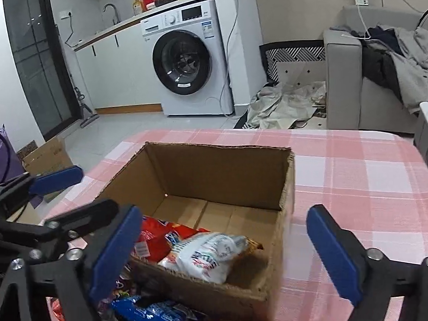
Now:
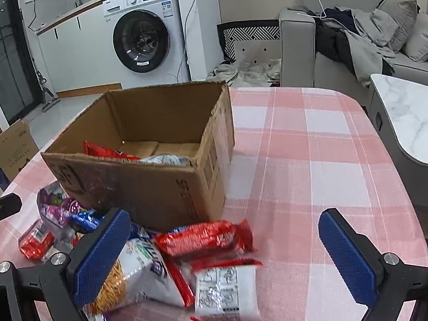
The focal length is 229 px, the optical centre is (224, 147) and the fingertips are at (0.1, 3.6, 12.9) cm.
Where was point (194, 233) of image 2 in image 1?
out of view
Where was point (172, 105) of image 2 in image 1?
[226, 168]
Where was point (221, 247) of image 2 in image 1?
out of view
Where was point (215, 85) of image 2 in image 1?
[281, 152]
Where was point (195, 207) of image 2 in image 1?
[256, 314]
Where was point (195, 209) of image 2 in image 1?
[255, 314]
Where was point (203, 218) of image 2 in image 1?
[262, 320]
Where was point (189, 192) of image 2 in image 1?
[253, 309]
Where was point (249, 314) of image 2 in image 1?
out of view
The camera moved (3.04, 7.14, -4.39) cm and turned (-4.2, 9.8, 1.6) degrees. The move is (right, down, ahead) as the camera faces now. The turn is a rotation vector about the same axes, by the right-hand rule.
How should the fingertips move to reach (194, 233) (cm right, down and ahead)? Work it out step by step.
Match in image 1: out of view, so can't triangulate
Depth by eye ≈ 20.2 cm
Right of the camera ≈ -2.8 cm
Down from the camera ≈ 8.0 cm
Offset = (right, down, depth) − fingertips = (-2.8, 8.0, 20.2) − (0.1, 3.6, 12.9) = (-2.9, 4.4, 7.3) cm
Is that point where the fingertips would close? no
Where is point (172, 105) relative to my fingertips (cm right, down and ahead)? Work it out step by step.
Match in image 1: (226, 168)
Lens distortion: small
With the camera's turn undone = (226, 168) rotated by (4.2, -9.8, -1.6) degrees = (187, 152)
Shift in y = 152 − 105 = 47 px
Pixels from centre = 152 − 147 = 5 px
Depth = (focal length × move down − pixels from centre × move ahead) / shift = (229 × 7.14 − 5 × (-4.39)) / 47 = (1635.06 − (-21.95)) / 47 = 1657.01 / 47 = 35.3 cm
Right of the camera ≈ -8.2 cm
Down from the camera ≈ -6.7 cm
Offset = (right, down, depth) − fingertips = (-8.2, -6.7, 35.3) − (0.1, 3.6, 12.9) = (-8.3, -10.3, 22.4) cm
Is that point where the fingertips would close? no
